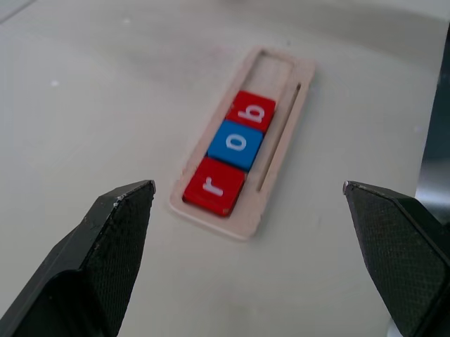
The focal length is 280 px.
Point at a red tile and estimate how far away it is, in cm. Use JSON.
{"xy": [214, 186], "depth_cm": 17.4}
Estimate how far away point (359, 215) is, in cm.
9.2
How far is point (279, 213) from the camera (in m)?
0.177
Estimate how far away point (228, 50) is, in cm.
24.9
